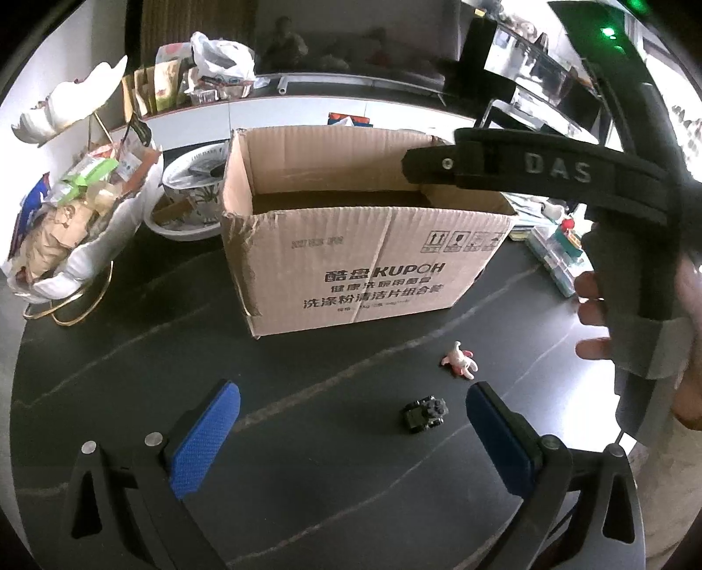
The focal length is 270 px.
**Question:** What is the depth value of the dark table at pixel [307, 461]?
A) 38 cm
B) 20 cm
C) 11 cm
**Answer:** B

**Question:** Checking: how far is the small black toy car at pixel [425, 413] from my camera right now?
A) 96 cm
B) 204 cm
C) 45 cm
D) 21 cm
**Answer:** D

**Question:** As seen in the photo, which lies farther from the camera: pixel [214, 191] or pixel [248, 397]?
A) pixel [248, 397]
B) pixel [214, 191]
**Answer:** B

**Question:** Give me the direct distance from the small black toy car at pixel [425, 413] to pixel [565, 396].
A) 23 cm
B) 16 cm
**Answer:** A

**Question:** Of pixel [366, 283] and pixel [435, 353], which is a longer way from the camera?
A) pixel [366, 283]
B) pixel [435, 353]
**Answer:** B

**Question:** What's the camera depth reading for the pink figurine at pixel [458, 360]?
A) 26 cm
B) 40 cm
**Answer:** A

